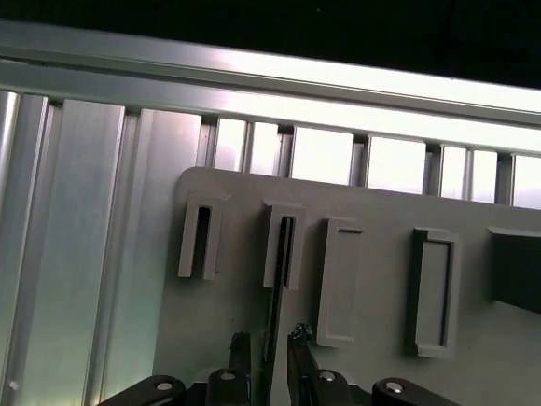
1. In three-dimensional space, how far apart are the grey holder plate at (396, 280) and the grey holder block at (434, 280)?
1.7 cm
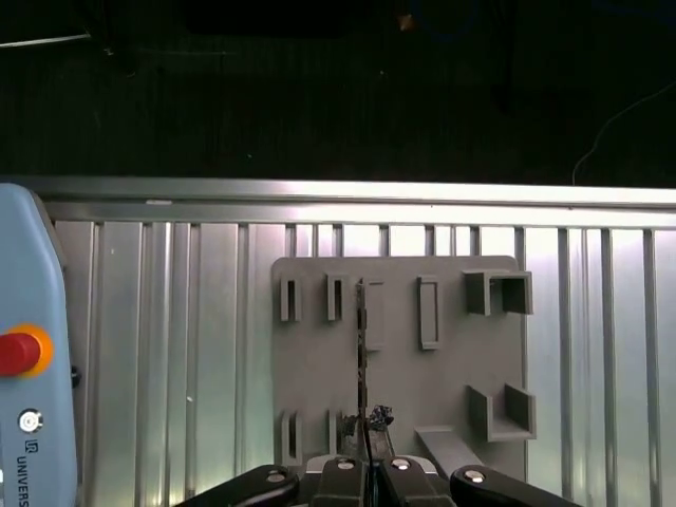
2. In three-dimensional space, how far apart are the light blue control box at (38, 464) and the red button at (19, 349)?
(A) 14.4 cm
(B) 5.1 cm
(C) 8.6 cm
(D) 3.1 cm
C
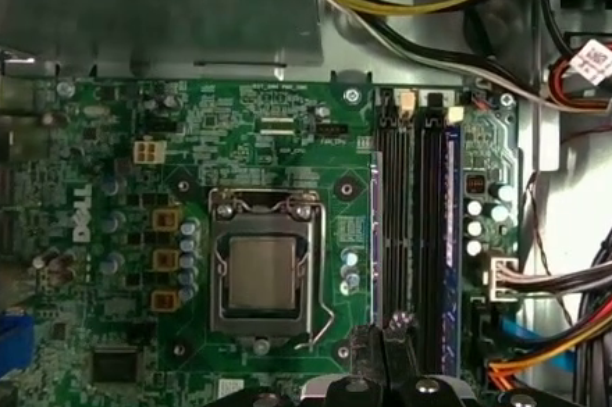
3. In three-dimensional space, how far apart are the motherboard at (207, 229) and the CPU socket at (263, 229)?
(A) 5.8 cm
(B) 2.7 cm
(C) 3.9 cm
B
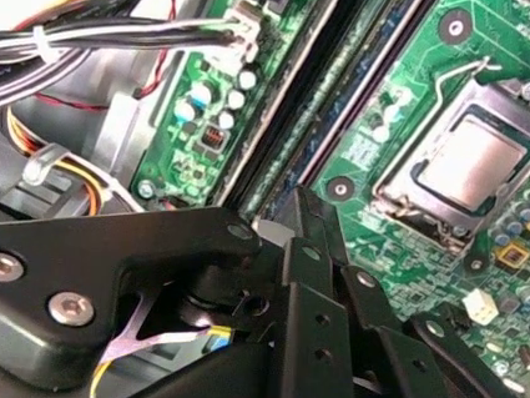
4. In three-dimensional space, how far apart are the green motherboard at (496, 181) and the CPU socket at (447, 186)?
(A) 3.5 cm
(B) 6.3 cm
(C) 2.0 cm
C
